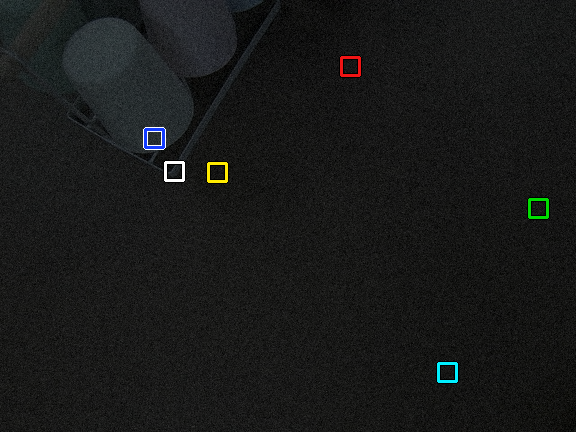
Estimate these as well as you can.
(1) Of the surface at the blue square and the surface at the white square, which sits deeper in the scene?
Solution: The surface at the white square
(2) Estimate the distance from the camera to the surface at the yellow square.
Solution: 43.1 cm
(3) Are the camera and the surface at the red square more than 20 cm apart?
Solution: Yes
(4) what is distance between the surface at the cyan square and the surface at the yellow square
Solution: 29.5 cm
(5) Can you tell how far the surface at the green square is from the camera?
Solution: 41.4 cm
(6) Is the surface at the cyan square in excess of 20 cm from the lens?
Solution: Yes
